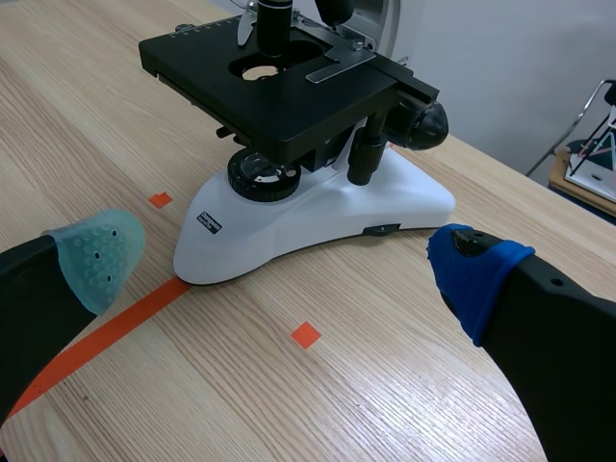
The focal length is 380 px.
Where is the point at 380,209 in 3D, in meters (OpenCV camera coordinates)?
(0.066, -0.020, 0.378)

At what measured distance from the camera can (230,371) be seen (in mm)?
298

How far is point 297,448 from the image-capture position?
0.887ft

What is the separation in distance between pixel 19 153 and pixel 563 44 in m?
1.376

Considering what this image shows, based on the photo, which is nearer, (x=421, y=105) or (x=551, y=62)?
(x=421, y=105)

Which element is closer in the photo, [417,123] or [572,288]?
[572,288]

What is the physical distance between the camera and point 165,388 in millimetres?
282

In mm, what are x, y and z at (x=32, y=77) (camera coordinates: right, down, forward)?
(-386, -208, 509)

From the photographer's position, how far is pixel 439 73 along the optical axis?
130.0 cm

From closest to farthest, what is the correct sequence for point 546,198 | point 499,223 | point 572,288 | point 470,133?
1. point 572,288
2. point 499,223
3. point 546,198
4. point 470,133

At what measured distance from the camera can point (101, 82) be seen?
523 millimetres

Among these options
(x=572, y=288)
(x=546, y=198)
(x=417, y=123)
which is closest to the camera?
(x=572, y=288)

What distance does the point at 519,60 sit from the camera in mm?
1191

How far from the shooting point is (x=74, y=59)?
21.72 inches

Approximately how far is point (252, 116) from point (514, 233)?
0.377m

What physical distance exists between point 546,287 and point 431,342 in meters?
0.287

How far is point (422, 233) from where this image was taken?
16.94 inches

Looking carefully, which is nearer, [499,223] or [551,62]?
[499,223]

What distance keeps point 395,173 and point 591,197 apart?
925mm

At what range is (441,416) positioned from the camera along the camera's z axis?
300 mm

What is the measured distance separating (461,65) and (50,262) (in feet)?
4.647

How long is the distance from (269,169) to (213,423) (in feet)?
0.662

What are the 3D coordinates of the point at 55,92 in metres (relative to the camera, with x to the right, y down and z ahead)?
(-0.344, -0.181, 0.494)
